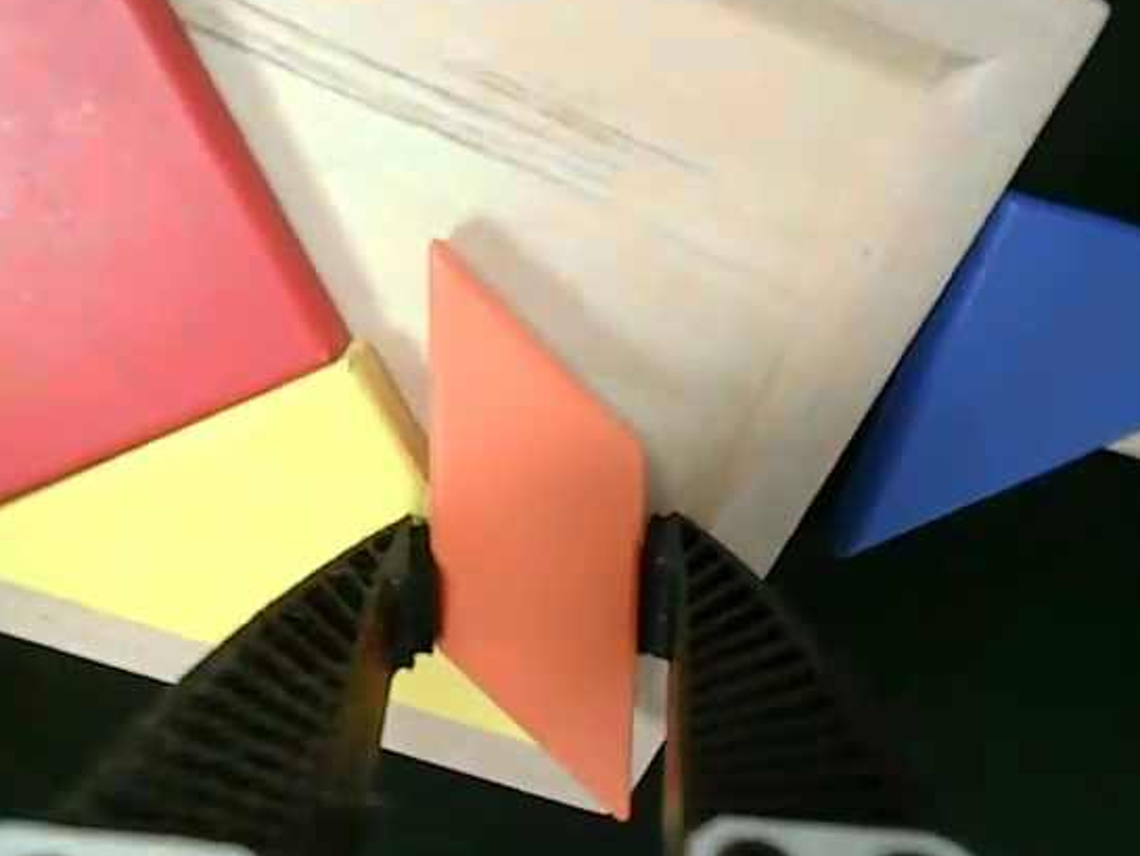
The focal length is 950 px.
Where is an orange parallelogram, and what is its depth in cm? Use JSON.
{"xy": [528, 463], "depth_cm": 11.6}
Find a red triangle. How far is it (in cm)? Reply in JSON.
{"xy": [80, 252], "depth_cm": 10.9}
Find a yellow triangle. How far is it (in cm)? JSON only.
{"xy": [206, 513], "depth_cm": 12.4}
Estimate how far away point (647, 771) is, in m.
0.152
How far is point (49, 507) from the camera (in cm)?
12.4
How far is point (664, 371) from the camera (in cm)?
12.0
